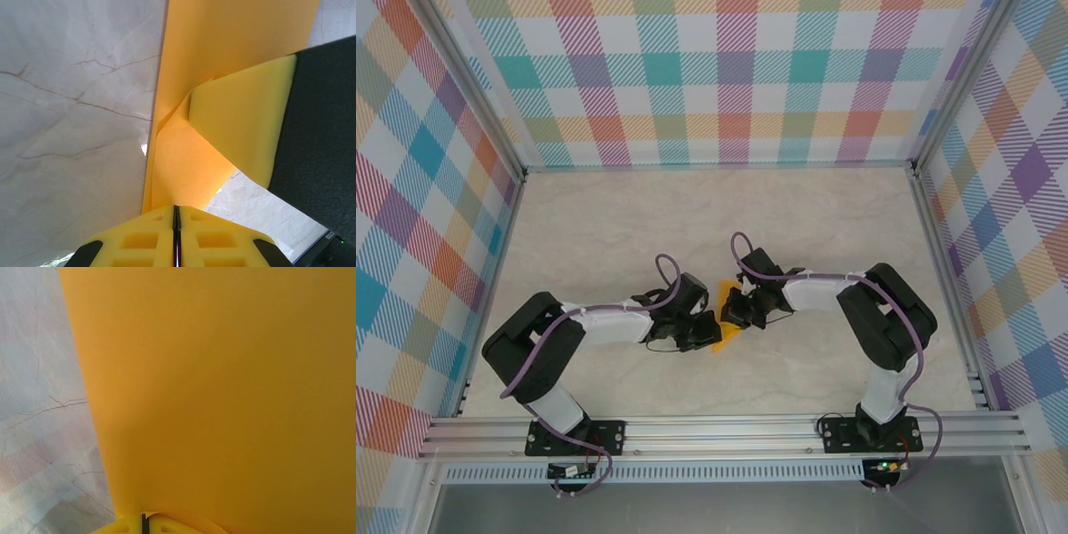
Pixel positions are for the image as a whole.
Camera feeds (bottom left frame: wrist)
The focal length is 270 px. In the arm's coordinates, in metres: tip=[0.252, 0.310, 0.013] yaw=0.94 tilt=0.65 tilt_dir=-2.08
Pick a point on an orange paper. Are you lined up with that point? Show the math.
Orange paper: pixel (233, 401)
Going straight down, the gripper lands at: (150, 525)
Offset right in the picture: about 0.021 m
Offset up in the picture: about 0.054 m
Picture right, in the arm's axes = (cos(yaw), sin(yaw)) = (cos(0.94), sin(0.94)) = (0.590, 0.808)
Picture up, in the arm's axes = (-sin(yaw), cos(yaw)) = (-0.808, 0.590)
Move = offset right * picture right + offset up * picture up = 0.021 * (0.590, 0.808) + 0.054 * (-0.808, 0.590) = (-0.031, 0.049) m
Target = tip + move = (0.252, 0.310) + (-0.031, 0.049) = (0.221, 0.359) m
Length of the move = sqrt((-0.031)^2 + 0.049^2) = 0.058 m
Lined up (within 0.02 m)? 0.058 >= 0.02, so no
